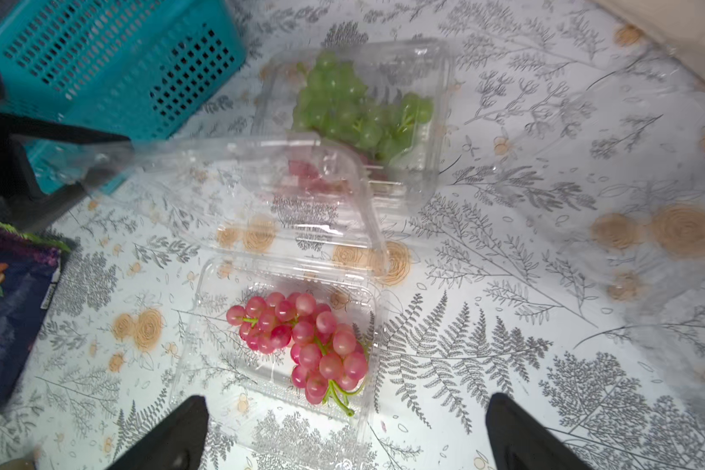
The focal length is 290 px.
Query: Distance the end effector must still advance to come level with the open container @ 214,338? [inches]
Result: About 6.7 inches.
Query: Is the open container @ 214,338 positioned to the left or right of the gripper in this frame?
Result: Left.
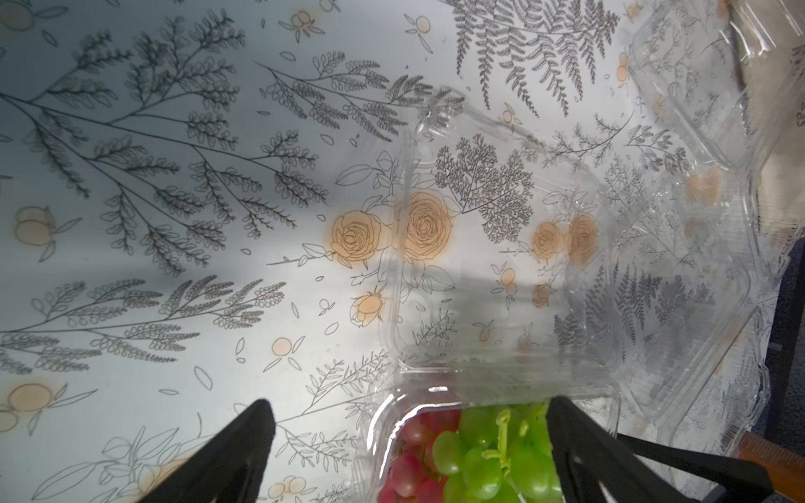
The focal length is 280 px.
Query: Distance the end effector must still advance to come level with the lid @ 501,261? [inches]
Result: About 4.5 inches.
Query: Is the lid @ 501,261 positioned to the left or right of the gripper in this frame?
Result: Right.
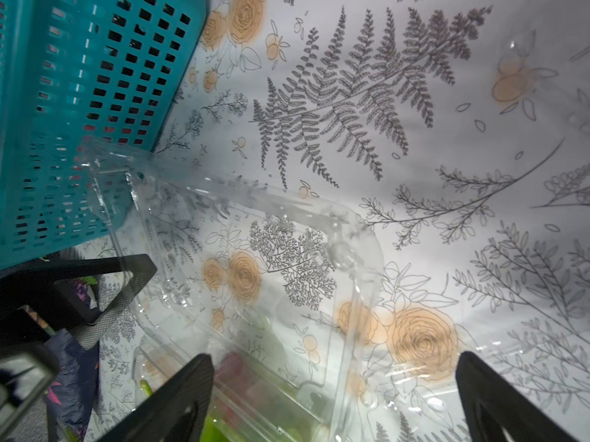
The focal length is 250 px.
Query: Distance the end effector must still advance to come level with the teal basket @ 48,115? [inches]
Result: About 5.2 inches.
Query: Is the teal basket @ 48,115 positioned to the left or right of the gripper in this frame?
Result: Left.
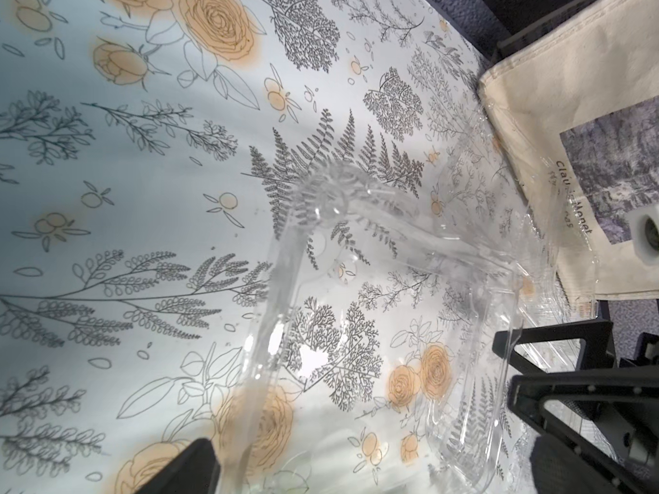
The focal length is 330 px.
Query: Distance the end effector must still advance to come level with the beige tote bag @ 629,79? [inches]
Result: About 11.3 inches.
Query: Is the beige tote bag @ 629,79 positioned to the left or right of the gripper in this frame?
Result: Right.
